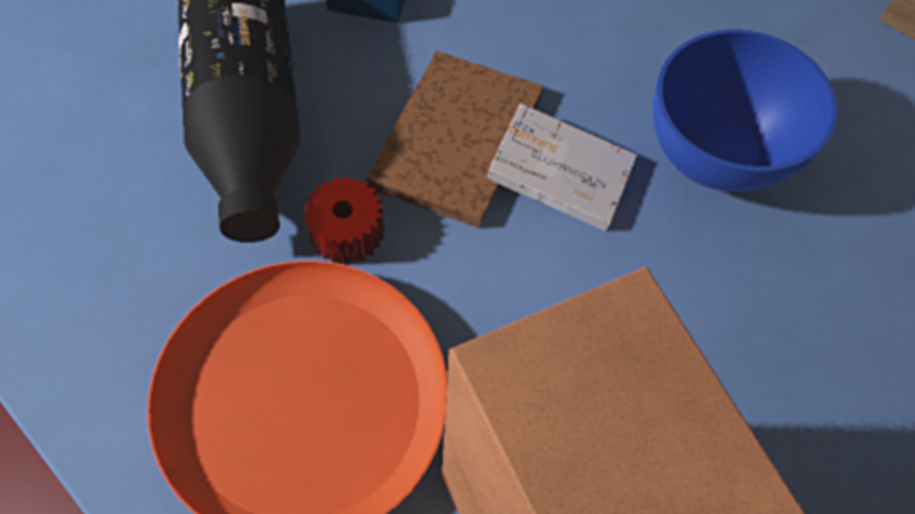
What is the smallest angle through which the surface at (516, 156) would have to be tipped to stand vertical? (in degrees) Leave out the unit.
82
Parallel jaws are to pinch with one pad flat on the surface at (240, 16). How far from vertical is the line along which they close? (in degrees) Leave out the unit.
16
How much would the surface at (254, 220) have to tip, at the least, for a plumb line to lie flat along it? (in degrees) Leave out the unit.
1
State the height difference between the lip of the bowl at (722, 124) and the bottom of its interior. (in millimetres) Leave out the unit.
45
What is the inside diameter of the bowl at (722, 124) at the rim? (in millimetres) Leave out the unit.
85
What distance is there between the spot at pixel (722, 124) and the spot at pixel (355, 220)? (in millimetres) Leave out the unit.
218
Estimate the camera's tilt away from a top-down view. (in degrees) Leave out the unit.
29
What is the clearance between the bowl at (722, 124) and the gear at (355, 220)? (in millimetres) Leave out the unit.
148
